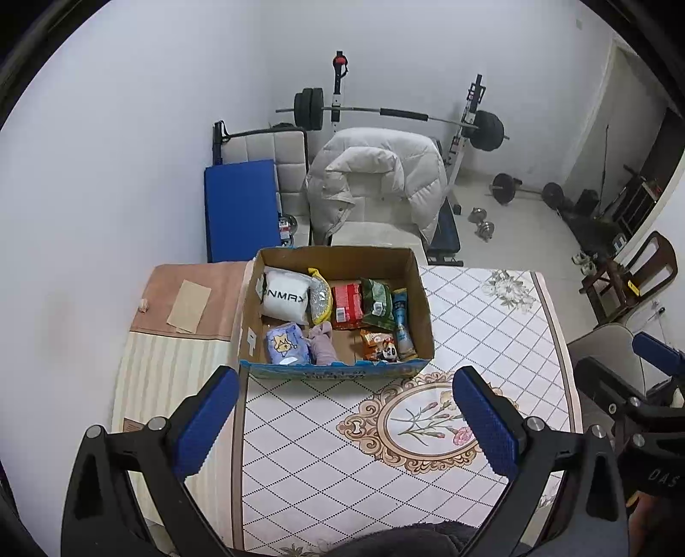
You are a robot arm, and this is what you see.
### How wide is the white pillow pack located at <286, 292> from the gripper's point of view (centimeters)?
9.1 centimeters.

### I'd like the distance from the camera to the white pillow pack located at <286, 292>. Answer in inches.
20.3 inches.

